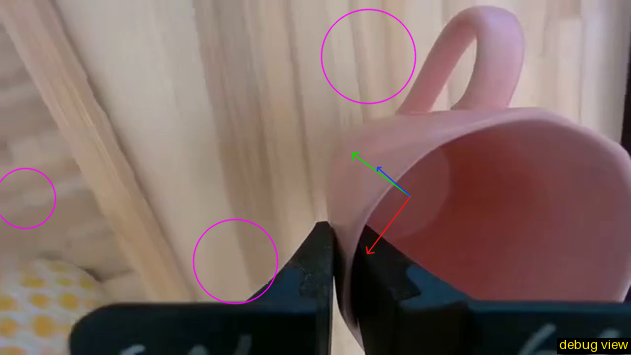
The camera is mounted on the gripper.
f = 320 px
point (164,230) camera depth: 19.4 cm
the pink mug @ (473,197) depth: 14.7 cm
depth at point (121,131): 17.8 cm
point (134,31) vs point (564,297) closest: Point (564,297)
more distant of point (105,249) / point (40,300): Point (105,249)
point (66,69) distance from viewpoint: 16.4 cm
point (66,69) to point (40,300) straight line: 11.6 cm
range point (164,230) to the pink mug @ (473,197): 17.3 cm
